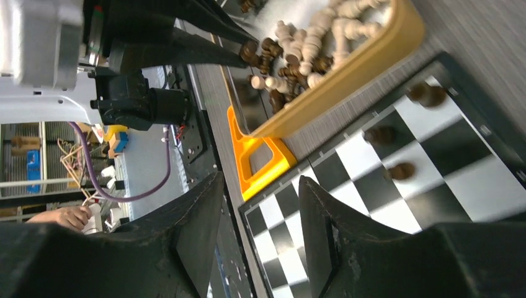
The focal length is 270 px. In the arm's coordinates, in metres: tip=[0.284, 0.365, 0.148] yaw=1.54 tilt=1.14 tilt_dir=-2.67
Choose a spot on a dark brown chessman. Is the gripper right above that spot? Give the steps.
Dark brown chessman: at (402, 171)
Spot straight below the gripper: (360, 173)
Gap right in the picture ≈ 0.037 m
Gap up in the picture ≈ 0.003 m
Picture right, in the arm's axes = (cos(yaw), sin(yaw)) = (cos(1.54), sin(1.54)) = (0.031, 1.000)
Picture up, in the arm's axes = (-sin(yaw), cos(yaw)) = (-1.000, 0.031)
Move = gap right × picture right + gap up × picture up = 0.037 × (0.031, 1.000) + 0.003 × (-1.000, 0.031) = (-0.002, 0.037) m
Target = tip + move = (0.284, 0.365) + (-0.002, 0.037) = (0.282, 0.402) m
Distance to move = √((-0.002)² + 0.037²) = 0.037 m
Lined up (within 0.02 m)? 0.037 ≥ 0.02, so no
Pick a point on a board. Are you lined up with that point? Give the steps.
Board: at (459, 139)
Spot straight below the gripper: (360, 173)
Gap right in the picture ≈ 0.071 m
Gap up in the picture ≈ 0.024 m
Picture right, in the arm's axes = (cos(yaw), sin(yaw)) = (cos(1.54), sin(1.54)) = (0.031, 1.000)
Picture up, in the arm's axes = (-sin(yaw), cos(yaw)) = (-1.000, 0.031)
Move = gap right × picture right + gap up × picture up = 0.071 × (0.031, 1.000) + 0.024 × (-1.000, 0.031) = (-0.022, 0.072) m
Target = tip + move = (0.284, 0.365) + (-0.022, 0.072) = (0.262, 0.437) m
Distance to move = √((-0.022)² + 0.072²) = 0.075 m
Lined up (within 0.02 m)? 0.075 ≥ 0.02, so no
